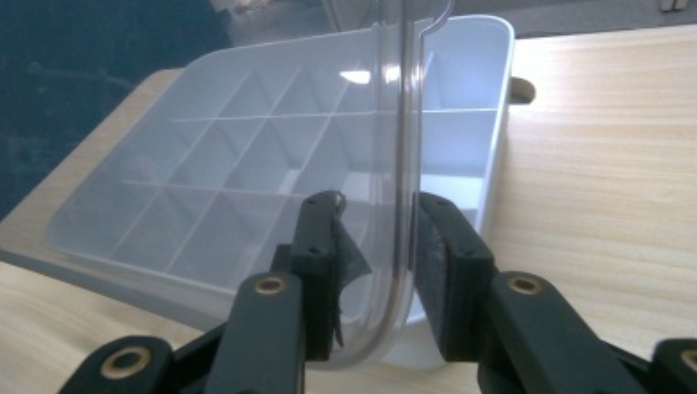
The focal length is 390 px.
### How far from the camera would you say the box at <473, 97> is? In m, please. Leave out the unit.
0.328

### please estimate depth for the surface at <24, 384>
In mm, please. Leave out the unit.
296

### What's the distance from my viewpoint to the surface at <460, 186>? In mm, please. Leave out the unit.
296

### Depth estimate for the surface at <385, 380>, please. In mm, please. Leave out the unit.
223

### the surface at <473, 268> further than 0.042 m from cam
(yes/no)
Yes

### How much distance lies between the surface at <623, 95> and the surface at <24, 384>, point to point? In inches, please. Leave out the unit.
20.4

